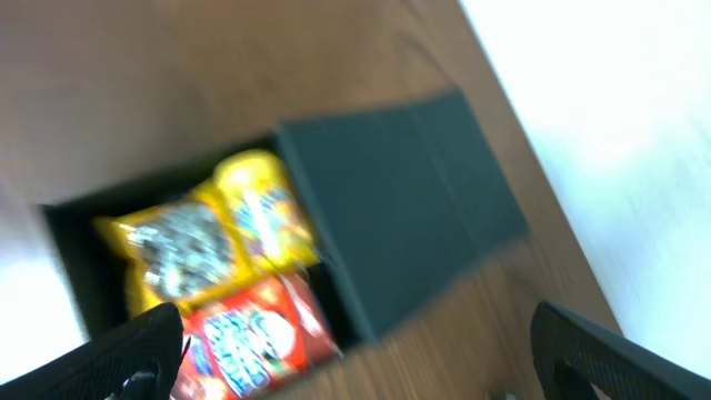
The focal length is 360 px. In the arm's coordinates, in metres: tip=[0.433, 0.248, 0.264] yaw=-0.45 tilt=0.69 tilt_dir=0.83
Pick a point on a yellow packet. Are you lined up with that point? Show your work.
Yellow packet: pixel (250, 176)
Where the gripper would land if lowered vertically: (295, 297)
Error right in the image ≈ -0.041 m
Error up in the image ≈ 0.097 m
Image right, in the arm's axes = (cos(yaw), sin(yaw)) = (cos(-0.45), sin(-0.45)) = (0.900, -0.435)
Image up, in the arm's axes = (-sin(yaw), cos(yaw)) = (0.435, 0.900)
Move = error right × image right + error up × image up = -0.041 × (0.900, -0.435) + 0.097 × (0.435, 0.900) = (0.005, 0.105) m
Goal = tip + move = (0.433, 0.248) + (0.005, 0.105) = (0.438, 0.353) m
Length of the move = √(0.005² + 0.105²) = 0.105 m
Lined up (within 0.02 m)? 0.105 ≥ 0.02, so no
